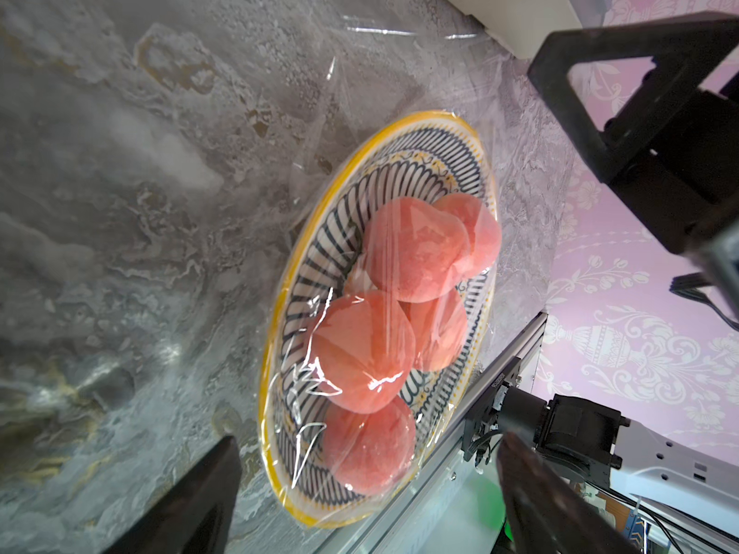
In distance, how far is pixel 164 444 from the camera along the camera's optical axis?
0.384 feet

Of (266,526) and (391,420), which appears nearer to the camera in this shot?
(391,420)

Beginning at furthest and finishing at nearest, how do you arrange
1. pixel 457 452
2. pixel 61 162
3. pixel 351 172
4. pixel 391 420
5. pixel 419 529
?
pixel 457 452, pixel 419 529, pixel 391 420, pixel 351 172, pixel 61 162

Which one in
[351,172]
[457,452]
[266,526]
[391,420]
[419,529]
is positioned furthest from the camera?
[457,452]

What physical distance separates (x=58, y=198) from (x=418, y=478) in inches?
13.60

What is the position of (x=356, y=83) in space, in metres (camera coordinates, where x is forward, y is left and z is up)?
(0.147, 0.006, 0.087)

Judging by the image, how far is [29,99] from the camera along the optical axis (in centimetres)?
7.4

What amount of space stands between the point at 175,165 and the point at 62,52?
3.3 centimetres

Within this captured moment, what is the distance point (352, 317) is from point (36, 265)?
0.308ft

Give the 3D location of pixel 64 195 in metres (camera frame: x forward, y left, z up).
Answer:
(0.083, 0.081, 0.020)

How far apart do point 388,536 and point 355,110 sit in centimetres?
33.4

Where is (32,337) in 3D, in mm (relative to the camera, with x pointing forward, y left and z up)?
(84, 91, -15)

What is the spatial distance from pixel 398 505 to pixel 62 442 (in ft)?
0.929

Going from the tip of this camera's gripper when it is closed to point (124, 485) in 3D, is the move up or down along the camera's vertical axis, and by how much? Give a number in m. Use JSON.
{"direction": "down", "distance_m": 0.019}

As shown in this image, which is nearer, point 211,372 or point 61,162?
point 61,162

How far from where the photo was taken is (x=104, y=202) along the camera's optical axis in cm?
8.9

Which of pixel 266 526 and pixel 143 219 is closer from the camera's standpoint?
pixel 143 219

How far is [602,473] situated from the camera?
1.139 feet

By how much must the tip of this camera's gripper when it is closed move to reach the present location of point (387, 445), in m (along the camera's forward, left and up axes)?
(0.046, -0.008, -0.022)

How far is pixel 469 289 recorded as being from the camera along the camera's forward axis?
24.4cm

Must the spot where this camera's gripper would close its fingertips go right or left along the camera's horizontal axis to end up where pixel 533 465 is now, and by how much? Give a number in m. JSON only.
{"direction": "right", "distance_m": 0.041}

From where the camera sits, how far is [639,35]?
114 mm

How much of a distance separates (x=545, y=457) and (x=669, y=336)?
15.60 inches

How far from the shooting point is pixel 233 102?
0.356ft

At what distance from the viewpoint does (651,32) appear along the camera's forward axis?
0.373ft

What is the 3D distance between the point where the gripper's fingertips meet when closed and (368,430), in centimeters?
4.6

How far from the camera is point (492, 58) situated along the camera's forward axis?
243 millimetres
